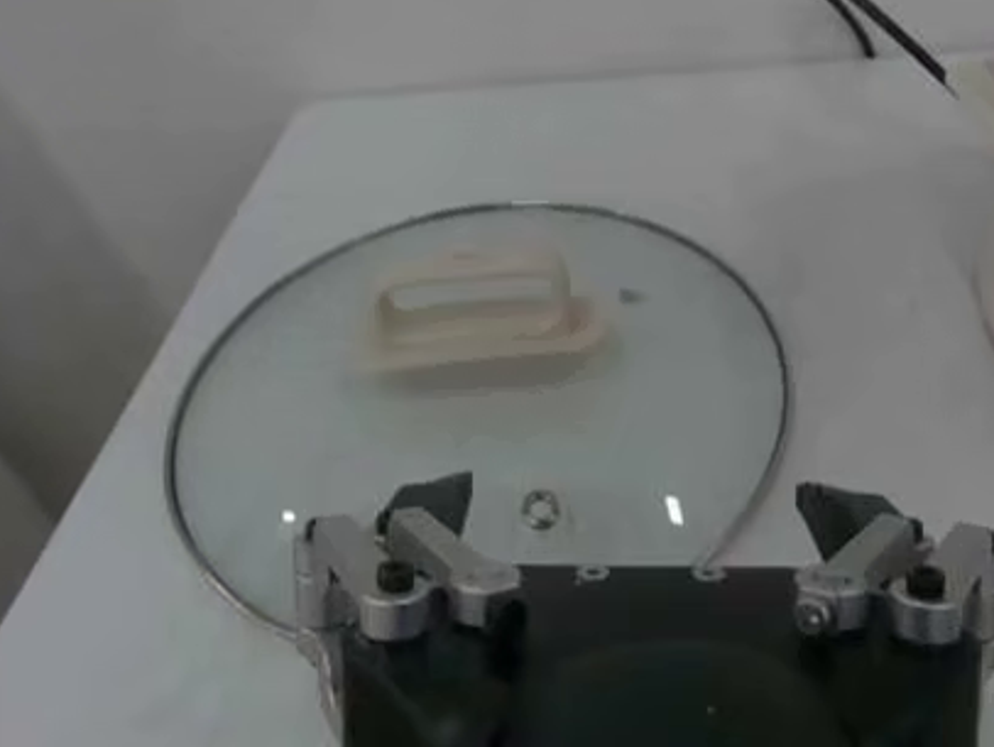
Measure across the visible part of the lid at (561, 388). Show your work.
Physical size ≈ 28.2 cm
Edges: (167, 454), (781, 352)
Apparent size = √((781 − 167)² + (454 − 352)²) = 622 px
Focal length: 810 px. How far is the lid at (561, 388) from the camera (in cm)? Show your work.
Depth = focal length × physical size / apparent size = 810 × 28.2 / 622 = 36.7 cm
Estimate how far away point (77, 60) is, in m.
0.600
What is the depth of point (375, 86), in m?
0.629
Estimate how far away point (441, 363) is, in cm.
34.9
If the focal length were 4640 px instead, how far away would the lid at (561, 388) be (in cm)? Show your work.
Depth = focal length × physical size / apparent size = 4640 × 28.2 / 622 = 210.4 cm
